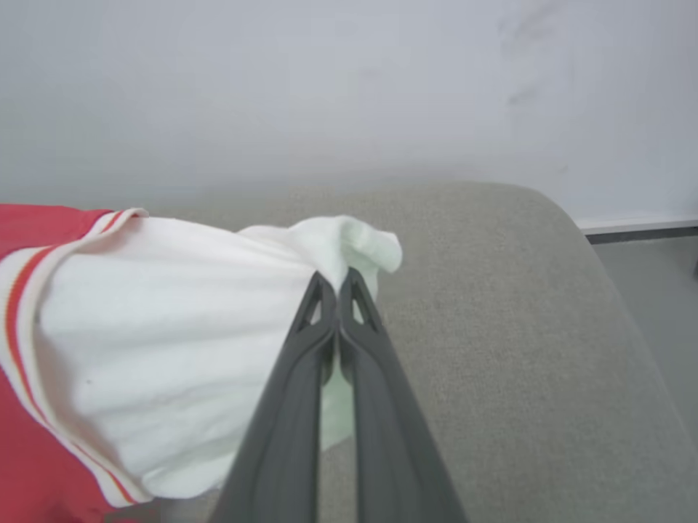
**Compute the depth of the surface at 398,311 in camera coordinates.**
About 32.0 centimetres from the camera.

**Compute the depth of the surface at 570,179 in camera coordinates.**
About 60.7 centimetres from the camera.

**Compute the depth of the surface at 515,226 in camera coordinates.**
About 38.7 centimetres from the camera.

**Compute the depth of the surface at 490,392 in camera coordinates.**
About 28.0 centimetres from the camera.

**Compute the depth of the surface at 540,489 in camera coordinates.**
About 24.3 centimetres from the camera.

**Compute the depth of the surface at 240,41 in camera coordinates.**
About 39.2 centimetres from the camera.

